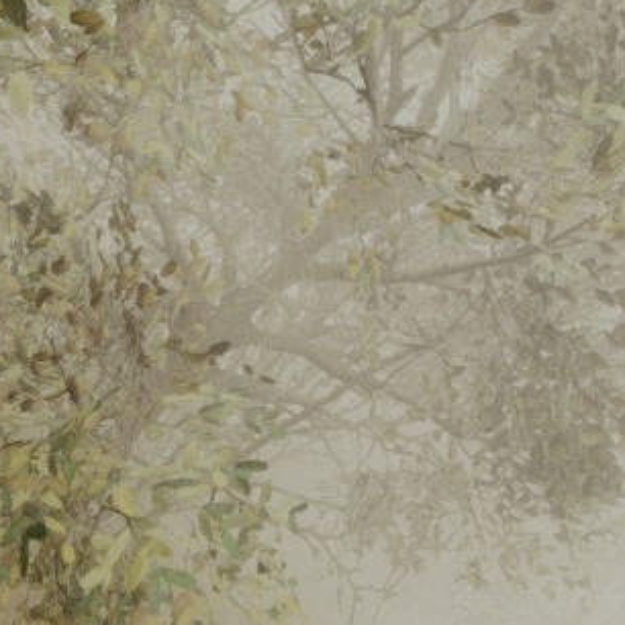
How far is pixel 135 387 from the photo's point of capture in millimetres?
7942

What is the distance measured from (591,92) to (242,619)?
45.9ft

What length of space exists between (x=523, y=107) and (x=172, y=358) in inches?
188

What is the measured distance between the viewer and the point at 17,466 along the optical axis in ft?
11.0

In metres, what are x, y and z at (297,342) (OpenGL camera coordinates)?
(-0.20, -0.33, -8.50)

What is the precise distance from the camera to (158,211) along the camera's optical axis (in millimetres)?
8362

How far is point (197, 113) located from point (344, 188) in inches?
308

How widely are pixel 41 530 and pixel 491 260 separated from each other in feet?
16.3

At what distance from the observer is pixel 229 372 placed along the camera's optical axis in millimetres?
8403

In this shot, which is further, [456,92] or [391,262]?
[456,92]

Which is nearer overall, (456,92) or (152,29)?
(152,29)

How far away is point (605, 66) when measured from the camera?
15.7 ft

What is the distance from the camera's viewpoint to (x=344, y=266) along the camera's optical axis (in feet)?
26.2

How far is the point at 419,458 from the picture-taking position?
24.9ft

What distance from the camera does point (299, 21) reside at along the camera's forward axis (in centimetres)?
335

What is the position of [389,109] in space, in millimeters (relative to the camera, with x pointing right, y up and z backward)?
(863, 2326, -7198)

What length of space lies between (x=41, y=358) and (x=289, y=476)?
67.0 feet

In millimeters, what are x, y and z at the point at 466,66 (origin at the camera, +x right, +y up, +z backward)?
(2933, 4738, -12088)

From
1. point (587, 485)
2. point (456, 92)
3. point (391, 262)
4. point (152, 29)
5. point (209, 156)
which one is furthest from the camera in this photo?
point (456, 92)

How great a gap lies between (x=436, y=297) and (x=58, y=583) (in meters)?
4.51

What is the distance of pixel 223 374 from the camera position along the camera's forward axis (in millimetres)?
8483

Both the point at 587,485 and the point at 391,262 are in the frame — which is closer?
the point at 587,485

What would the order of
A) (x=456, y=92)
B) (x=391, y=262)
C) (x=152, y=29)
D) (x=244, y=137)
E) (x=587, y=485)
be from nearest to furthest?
(x=152, y=29) < (x=587, y=485) < (x=391, y=262) < (x=456, y=92) < (x=244, y=137)
